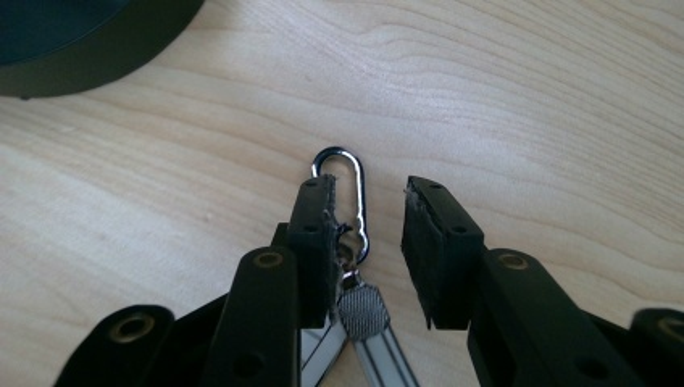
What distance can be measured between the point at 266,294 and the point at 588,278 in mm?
149

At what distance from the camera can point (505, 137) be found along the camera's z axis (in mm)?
148

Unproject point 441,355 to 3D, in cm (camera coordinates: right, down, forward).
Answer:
(4.2, 6.7, 14.5)

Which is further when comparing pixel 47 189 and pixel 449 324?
pixel 47 189

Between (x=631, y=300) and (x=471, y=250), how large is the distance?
0.13 m

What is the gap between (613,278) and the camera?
0.495ft

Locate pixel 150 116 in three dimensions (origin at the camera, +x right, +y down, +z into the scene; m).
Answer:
(-0.075, -0.031, 0.138)

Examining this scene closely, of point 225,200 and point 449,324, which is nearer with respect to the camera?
point 449,324

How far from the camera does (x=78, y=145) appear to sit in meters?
0.14

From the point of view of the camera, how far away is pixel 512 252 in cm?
7.6

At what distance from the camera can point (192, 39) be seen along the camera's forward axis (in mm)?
139

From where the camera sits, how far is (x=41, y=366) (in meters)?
0.13

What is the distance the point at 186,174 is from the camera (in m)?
0.14

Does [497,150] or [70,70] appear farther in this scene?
[497,150]

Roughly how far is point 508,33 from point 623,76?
0.06 meters

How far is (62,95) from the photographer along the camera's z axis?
136 mm

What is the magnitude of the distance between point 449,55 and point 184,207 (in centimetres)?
12.5
